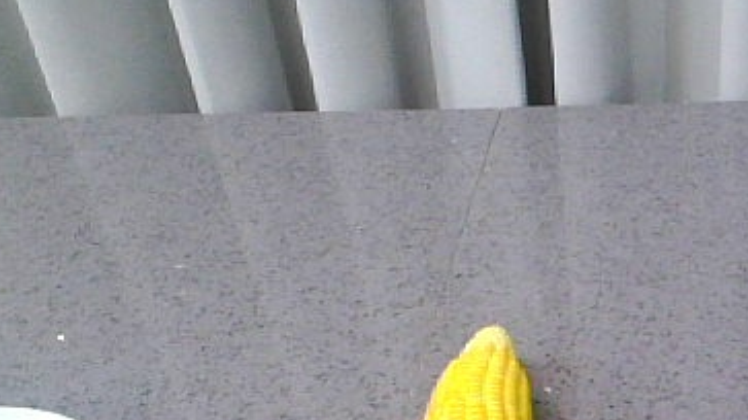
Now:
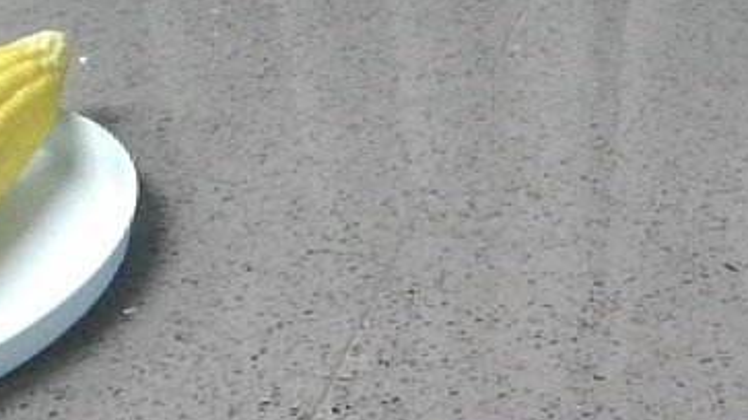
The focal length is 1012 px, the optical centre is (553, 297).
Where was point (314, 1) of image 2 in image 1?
[270, 242]
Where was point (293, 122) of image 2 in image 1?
[264, 378]
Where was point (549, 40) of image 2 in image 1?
[490, 255]
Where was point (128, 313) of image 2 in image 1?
out of view
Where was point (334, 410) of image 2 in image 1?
out of view
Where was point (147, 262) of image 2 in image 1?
out of view
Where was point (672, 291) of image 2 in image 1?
out of view
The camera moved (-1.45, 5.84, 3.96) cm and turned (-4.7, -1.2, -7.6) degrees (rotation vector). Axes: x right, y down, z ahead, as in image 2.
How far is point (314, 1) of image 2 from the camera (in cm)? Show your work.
Same point in image 1: (270, 242)
Lens distortion: small
Without the rotation = (270, 242) rotated by (4.7, 1.2, 7.6) degrees = (305, 123)
Parallax in y = 123 − 1 = 122 px
Pixels from centre = 123 − 297 = -174 px
Depth = (focal length × move down − pixels from centre × move ahead) / parallax = (1012 × 5.84 − (-174) × 3.96) / 122 = (5910.08 − (-689.04)) / 122 = 6599.12 / 122 = 54.1 cm
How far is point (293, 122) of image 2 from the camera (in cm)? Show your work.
Same point in image 1: (264, 378)
Lens distortion: small
Without the rotation = (264, 378) rotated by (4.7, 1.2, 7.6) degrees = (285, 258)
Parallax in y = 258 − 122 = 136 px
Pixels from centre = 258 − 297 = -39 px
Depth = (focal length × move down − pixels from centre × move ahead) / parallax = (1012 × 5.84 − (-39) × 3.96) / 136 = (5910.08 − (-154.44)) / 136 = 6064.52 / 136 = 44.6 cm
